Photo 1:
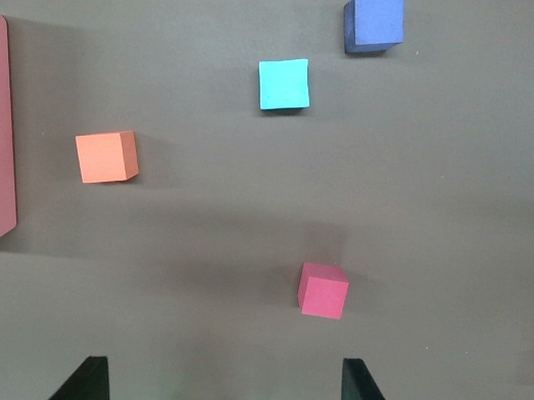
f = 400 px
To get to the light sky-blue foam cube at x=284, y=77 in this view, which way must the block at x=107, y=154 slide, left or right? right
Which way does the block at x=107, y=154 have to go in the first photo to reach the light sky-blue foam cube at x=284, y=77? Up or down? up
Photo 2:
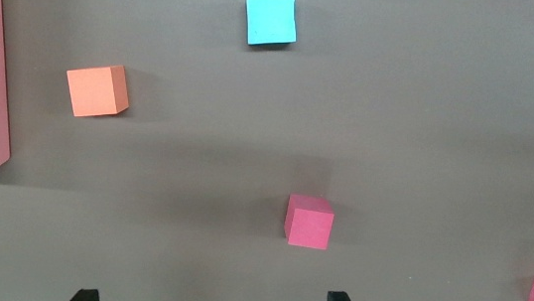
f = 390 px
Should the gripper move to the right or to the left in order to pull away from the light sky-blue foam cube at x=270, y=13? left
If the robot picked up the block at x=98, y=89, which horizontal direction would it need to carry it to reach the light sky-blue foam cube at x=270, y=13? right
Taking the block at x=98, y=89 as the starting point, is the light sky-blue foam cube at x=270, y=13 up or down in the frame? up
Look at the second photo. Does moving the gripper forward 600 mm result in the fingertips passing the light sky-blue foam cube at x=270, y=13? yes
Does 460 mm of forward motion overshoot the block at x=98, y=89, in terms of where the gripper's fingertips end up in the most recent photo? yes
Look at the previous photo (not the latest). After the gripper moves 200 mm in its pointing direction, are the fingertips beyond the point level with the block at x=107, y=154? no
